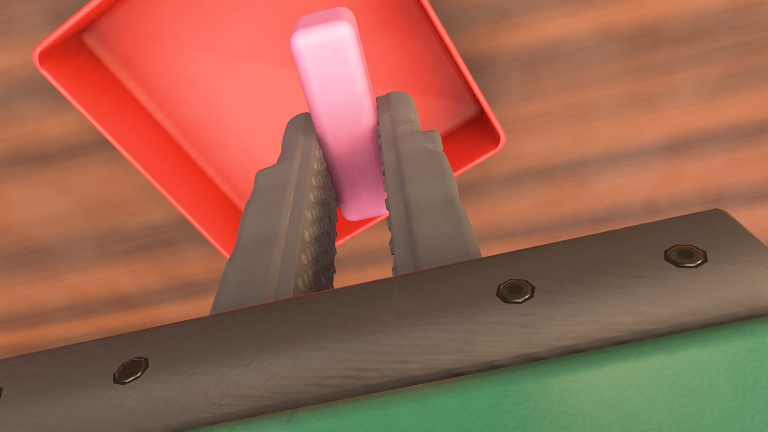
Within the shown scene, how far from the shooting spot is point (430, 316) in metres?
0.069

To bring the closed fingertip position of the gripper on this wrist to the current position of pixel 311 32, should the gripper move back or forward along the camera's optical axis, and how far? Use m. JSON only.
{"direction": "back", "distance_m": 0.039}

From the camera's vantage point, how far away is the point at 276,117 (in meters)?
0.314

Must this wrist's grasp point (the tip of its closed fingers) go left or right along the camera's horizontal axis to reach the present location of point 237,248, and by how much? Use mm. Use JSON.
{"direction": "left", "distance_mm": 21}

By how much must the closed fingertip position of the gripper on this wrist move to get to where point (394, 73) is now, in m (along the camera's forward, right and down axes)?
(0.121, 0.015, -0.051)

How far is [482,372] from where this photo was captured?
6.0 centimetres

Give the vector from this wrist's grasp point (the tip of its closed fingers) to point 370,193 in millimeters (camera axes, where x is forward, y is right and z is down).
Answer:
(-16, 5, 19)

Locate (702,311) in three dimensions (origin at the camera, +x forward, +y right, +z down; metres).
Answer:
(0.060, 0.034, 0.010)

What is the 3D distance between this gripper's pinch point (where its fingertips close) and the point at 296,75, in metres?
0.134

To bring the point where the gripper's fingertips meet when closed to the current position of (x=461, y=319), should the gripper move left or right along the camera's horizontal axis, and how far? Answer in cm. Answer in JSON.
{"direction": "right", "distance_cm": 1.8}

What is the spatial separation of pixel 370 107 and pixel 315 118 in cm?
1.6

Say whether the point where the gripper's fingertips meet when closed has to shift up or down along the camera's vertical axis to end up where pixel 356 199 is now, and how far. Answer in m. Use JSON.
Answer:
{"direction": "down", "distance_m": 0.021}

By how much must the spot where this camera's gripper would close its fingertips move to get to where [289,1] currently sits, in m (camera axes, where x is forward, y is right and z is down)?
(0.099, -0.039, -0.082)

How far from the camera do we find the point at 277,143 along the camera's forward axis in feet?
1.055

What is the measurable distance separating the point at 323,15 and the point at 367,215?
0.193 feet

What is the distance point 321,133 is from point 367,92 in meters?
0.017

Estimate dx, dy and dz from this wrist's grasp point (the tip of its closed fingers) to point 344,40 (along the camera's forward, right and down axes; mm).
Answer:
(-39, -1, -19)

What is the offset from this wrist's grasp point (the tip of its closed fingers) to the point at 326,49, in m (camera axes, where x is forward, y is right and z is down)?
(-0.038, -0.006, -0.017)

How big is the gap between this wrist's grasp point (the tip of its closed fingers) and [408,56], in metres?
0.132

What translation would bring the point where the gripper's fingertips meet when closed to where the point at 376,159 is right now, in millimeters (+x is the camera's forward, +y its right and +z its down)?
(-21, 7, 10)
